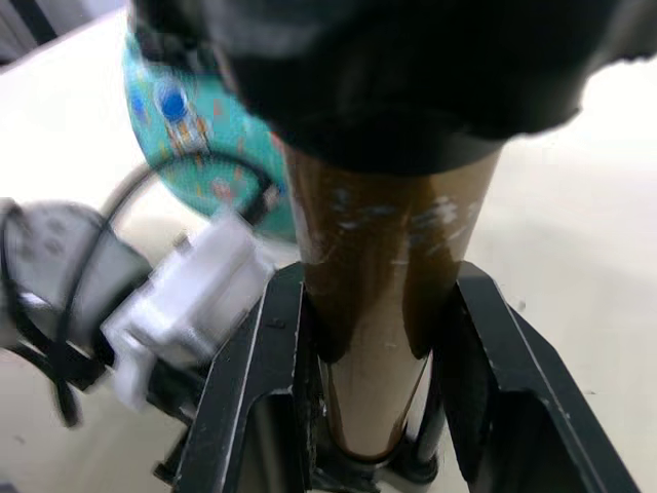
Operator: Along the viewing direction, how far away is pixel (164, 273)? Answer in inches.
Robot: 5.0 inches.
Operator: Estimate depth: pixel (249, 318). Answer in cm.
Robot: 6.5 centimeters.
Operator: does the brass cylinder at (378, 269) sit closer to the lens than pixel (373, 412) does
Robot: Yes.
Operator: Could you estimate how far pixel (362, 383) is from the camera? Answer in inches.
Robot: 3.1 inches.
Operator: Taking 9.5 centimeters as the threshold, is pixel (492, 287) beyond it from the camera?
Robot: No.
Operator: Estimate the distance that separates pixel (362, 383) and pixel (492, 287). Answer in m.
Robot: 0.031 meters.
